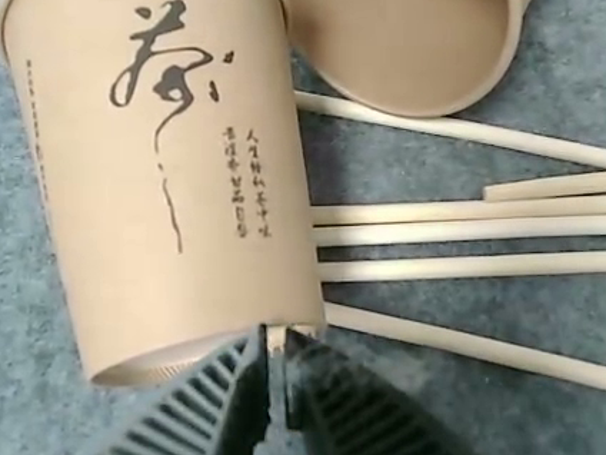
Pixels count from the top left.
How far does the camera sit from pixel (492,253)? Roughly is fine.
14 cm
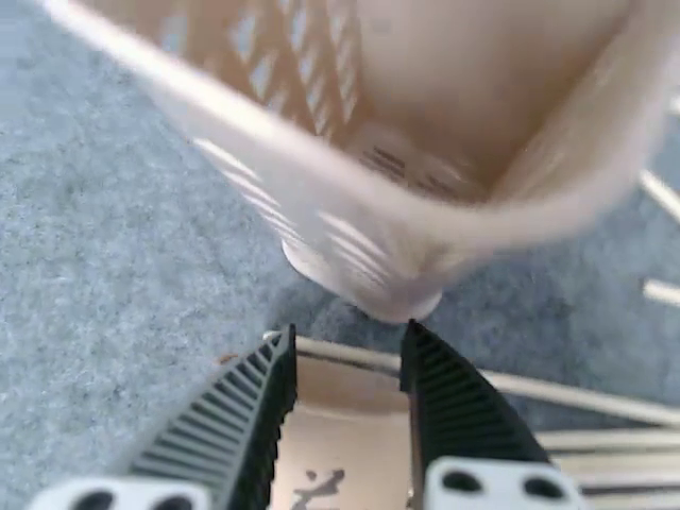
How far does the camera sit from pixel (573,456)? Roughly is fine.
18 cm
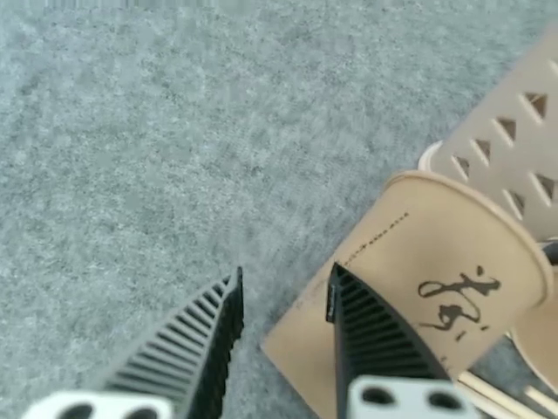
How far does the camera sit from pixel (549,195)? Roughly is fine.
15 cm
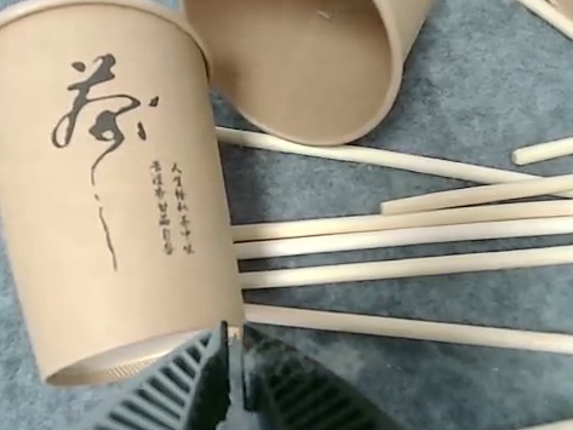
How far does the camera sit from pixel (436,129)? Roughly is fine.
16 cm
